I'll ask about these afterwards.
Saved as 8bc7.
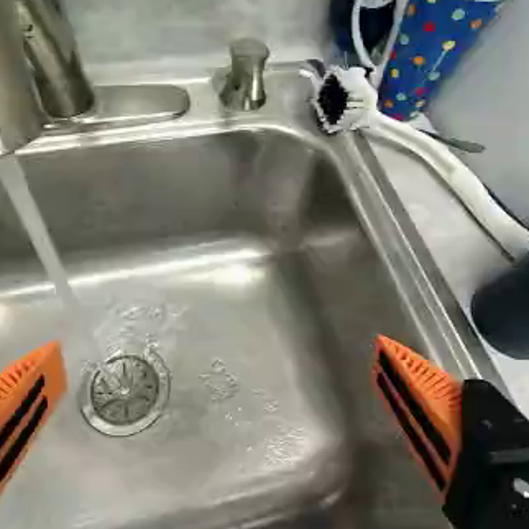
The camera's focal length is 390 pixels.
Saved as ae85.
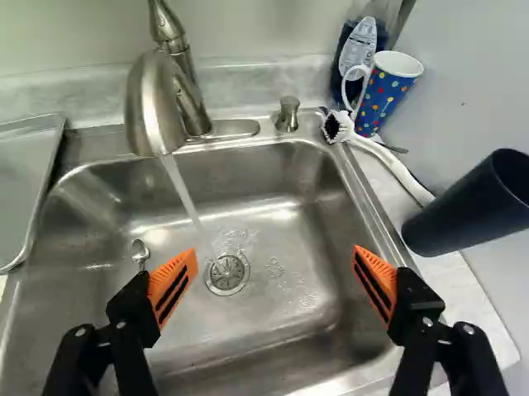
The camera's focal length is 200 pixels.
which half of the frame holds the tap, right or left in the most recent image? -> left
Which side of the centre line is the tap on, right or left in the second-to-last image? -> left
